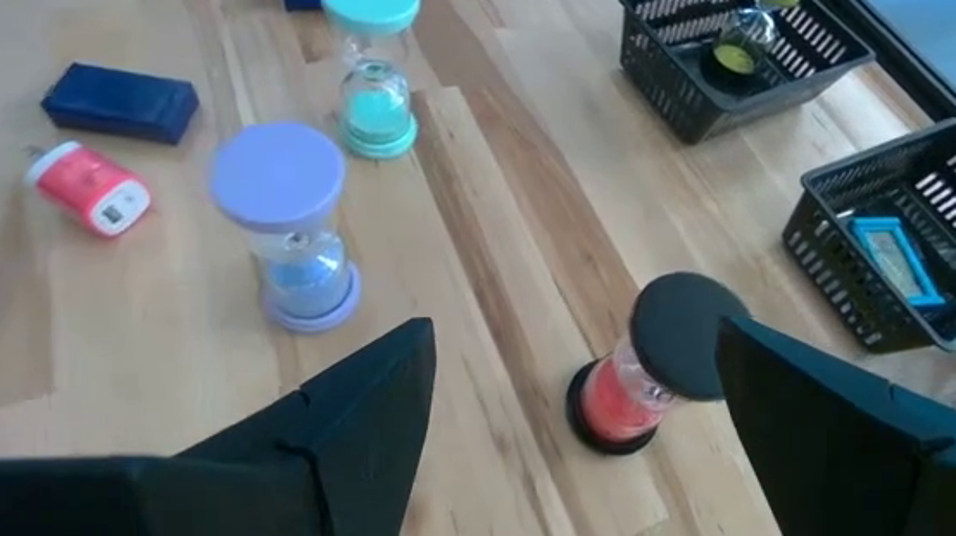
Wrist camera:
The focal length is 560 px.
more distant: the lavender timer or the dark blue block seen at (102, 100): the dark blue block
the dark blue block seen at (102, 100) aperture needed: 35 millimetres
